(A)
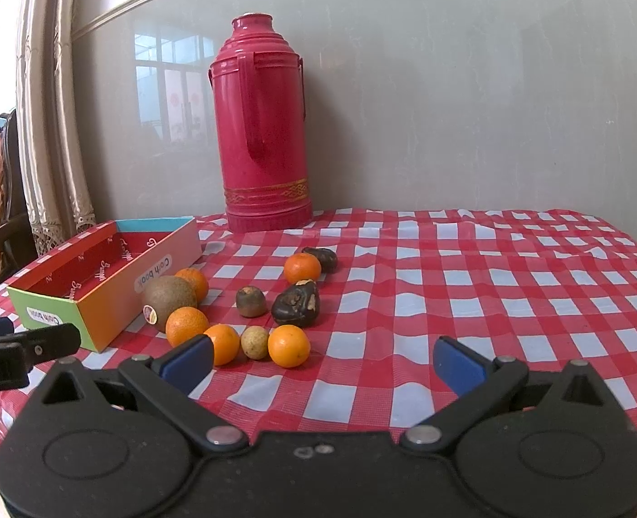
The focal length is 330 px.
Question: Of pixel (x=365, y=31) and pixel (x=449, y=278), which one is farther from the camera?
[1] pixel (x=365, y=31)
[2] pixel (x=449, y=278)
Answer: 1

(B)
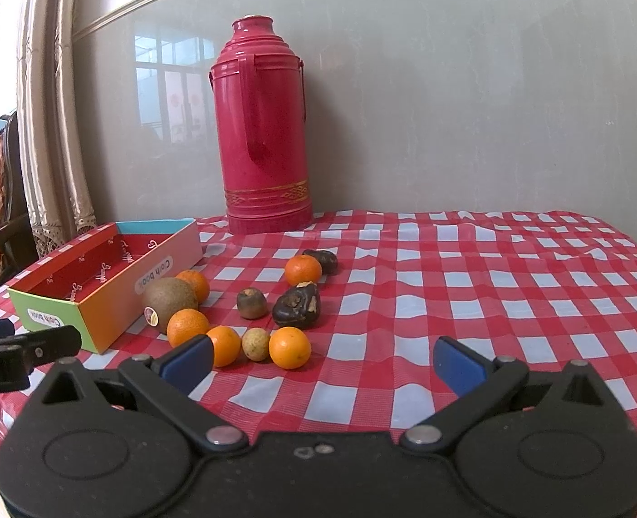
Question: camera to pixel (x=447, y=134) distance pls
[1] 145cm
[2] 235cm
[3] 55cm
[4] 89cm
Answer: 3

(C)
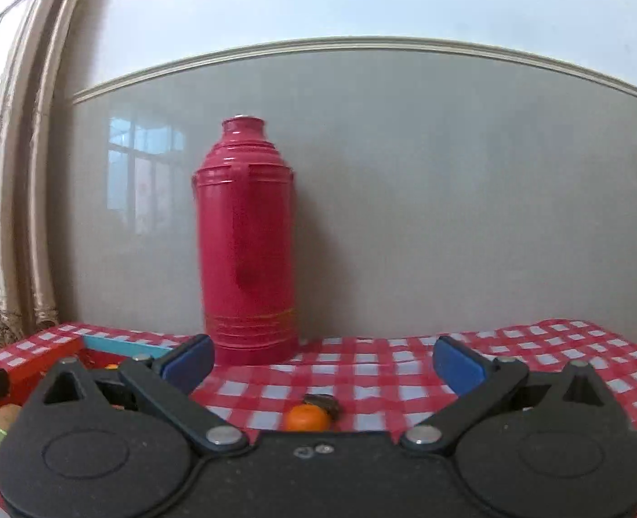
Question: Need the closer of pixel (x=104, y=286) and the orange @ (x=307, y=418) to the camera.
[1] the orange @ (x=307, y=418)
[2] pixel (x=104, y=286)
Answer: 1

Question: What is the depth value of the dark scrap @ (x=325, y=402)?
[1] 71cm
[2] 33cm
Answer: 2

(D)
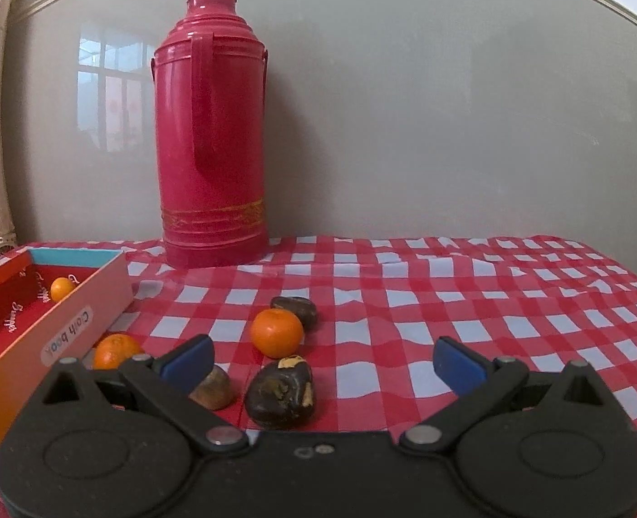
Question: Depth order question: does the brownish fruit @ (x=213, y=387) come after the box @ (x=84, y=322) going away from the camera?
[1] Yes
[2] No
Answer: 2

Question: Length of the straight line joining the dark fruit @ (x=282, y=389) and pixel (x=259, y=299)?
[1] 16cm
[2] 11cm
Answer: 1

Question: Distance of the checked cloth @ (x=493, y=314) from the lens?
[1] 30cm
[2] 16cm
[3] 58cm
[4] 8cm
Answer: 1

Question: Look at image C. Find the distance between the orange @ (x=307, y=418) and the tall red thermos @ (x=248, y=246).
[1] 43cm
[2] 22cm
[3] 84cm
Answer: 2

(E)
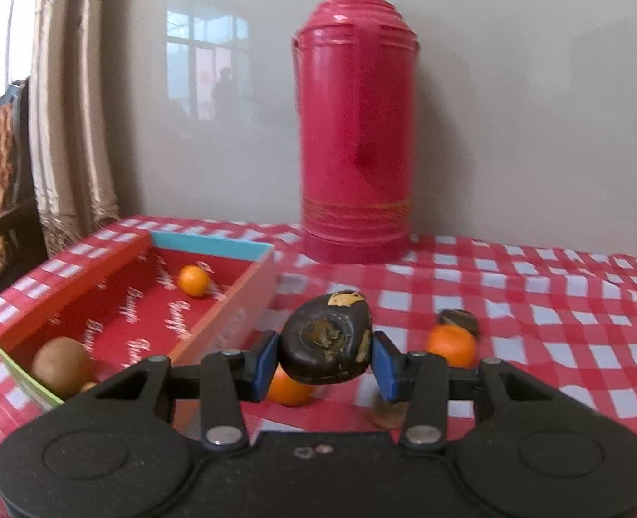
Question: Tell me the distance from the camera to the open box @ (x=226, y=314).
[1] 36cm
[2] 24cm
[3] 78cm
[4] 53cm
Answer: 2

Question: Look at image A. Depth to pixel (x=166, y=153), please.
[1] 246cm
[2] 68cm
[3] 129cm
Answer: 2

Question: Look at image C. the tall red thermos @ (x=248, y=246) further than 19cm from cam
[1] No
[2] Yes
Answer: 2

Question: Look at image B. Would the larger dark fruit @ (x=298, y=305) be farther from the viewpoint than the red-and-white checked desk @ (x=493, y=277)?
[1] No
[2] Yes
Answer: 1

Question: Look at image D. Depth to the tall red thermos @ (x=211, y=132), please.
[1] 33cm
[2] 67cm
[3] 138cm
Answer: 1

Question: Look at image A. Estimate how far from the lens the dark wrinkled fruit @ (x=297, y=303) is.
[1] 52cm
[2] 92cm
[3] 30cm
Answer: 3

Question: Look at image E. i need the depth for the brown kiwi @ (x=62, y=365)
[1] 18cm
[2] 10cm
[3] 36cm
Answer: 1

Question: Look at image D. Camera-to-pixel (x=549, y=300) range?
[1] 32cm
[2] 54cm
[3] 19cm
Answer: 1

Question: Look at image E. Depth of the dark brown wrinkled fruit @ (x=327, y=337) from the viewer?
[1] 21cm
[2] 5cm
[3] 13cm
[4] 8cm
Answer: 3

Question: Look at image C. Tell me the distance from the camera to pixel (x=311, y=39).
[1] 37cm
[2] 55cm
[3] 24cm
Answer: 2

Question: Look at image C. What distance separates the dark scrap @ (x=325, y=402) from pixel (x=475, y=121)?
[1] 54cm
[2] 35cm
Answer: 1

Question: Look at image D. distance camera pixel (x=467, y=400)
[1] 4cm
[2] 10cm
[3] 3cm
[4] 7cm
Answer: 4

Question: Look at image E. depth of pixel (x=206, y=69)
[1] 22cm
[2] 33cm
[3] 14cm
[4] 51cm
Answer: 4

